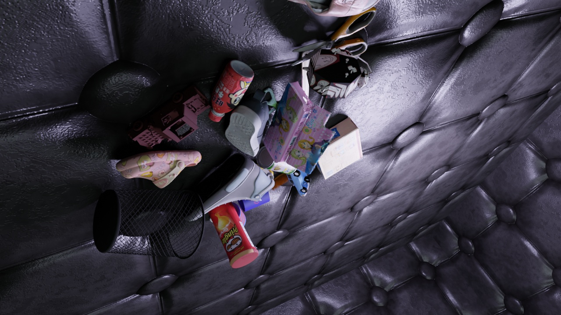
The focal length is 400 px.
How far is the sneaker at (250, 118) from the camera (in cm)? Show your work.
Edges: (268, 87), (244, 153)
Physical span across the line of sight ~ 16.6 cm
Apparent span = sqrt((268 - 244)**2 + (153 - 87)**2) = 70 px
Distance = focal length * physical span / apparent span = 400 * 16.6 / 70 = 94.9 cm
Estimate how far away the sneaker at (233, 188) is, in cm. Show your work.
Edges: (187, 215), (271, 188)
Physical span across the line of sight ~ 24.3 cm
Apparent span = sqrt((271 - 187)**2 + (215 - 188)**2) = 88 px
Distance = focal length * physical span / apparent span = 400 * 24.3 / 88 = 110.5 cm
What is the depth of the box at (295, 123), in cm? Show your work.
Edges: (305, 93), (274, 162)
Physical span across the line of sight ~ 18.6 cm
Apparent span = sqrt((305 - 274)**2 + (162 - 93)**2) = 76 px
Distance = focal length * physical span / apparent span = 400 * 18.6 / 76 = 97.9 cm
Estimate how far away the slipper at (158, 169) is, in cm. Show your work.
Edges: (116, 164), (197, 164)
Physical span across the line of sight ~ 18.4 cm
Apparent span = 197 - 116 = 81 px
Distance = focal length * physical span / apparent span = 400 * 18.4 / 81 = 90.9 cm
